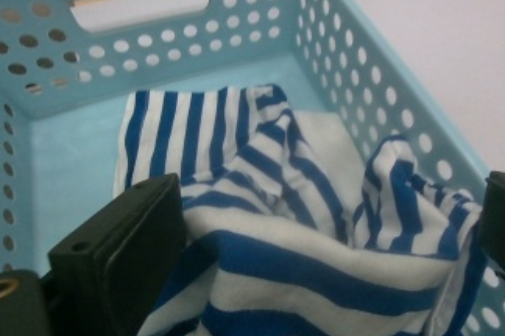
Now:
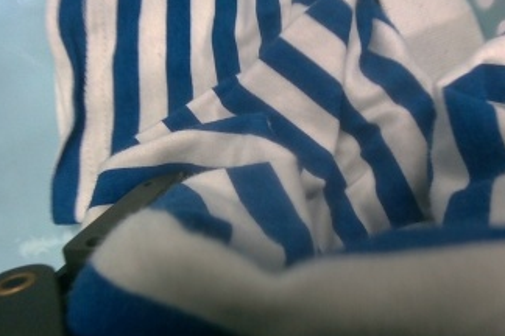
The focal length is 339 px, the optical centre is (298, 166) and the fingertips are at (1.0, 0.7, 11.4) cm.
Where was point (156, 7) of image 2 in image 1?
[179, 132]
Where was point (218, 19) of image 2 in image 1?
[214, 139]
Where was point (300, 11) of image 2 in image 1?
[257, 135]
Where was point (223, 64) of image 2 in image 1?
[213, 162]
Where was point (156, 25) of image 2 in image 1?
[178, 142]
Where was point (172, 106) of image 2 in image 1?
[183, 177]
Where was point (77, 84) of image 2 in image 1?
[129, 171]
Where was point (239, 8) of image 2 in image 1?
[226, 134]
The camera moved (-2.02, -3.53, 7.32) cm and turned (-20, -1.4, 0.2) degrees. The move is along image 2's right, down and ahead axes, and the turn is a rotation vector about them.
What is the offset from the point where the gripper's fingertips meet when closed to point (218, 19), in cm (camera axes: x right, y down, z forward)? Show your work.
Match in image 1: (214, 139)
Lens distortion: small
Corrected for the turn = (214, 139) rotated by (20, 1.4, -0.2) degrees = (215, 12)
Parallax in y = 12 - 19 = -7 px, too small to triangulate
Estimated depth ~ 11.6 cm
Right of the camera = (x - centre x) * depth / focal length = (218 - 298) * 11.6 / 339 = -2.7 cm
Down from the camera = (y - centre y) * depth / focal length = (19 - 166) * 11.6 / 339 = -5.0 cm
From the fingertips = (right, down, depth) - fingertips = (-2.7, -5.0, 11.6) - (1.0, 0.7, 11.4) = (-3.7, -5.7, 0.2) cm
Between the fingers? no
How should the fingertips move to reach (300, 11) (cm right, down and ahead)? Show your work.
Match in image 1: (257, 135)
Lens distortion: small
Corrected for the turn = (257, 135) rotated by (20, 1.4, -0.2) degrees = (261, 7)
Parallax in x = 261 - 300 = -39 px
Pixels from centre = 261 - 298 = -37 px
Depth = (focal length * move right - pixels from centre * move ahead) / parallax = (339 * (-2.02) - (-37) * 7.32) / (-39) = (-684.78 - (-270.84)) / (-39) = -413.94 / (-39) = 10.6 cm
Right of the camera = (x - centre x) * depth / focal length = (300 - 298) * 10.6 / 339 = 0.1 cm
Down from the camera = (y - centre y) * depth / focal length = (11 - 166) * 10.6 / 339 = -4.8 cm
From the fingertips = (right, down, depth) - fingertips = (0.1, -4.8, 10.6) - (1.0, 0.7, 11.4) = (-0.9, -5.5, -0.8) cm
Between the fingers? no
